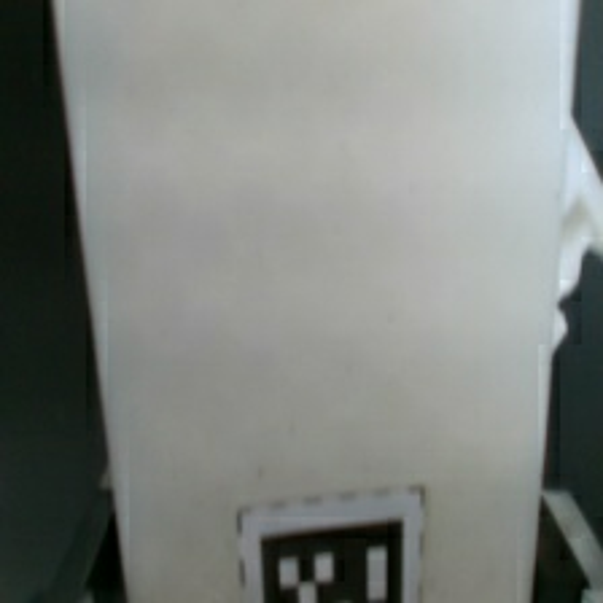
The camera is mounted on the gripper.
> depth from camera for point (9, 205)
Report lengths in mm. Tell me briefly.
The camera is separated from point (9, 205) by 211 millimeters.
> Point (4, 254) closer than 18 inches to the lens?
Yes.
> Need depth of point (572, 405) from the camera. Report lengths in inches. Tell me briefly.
Seen from the camera, point (572, 405) lies at a depth of 9.3 inches.
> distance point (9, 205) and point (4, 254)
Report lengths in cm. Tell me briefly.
The Euclidean distance from point (9, 205) to point (4, 254) measures 1.5 centimeters.
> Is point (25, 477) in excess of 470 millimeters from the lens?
No.
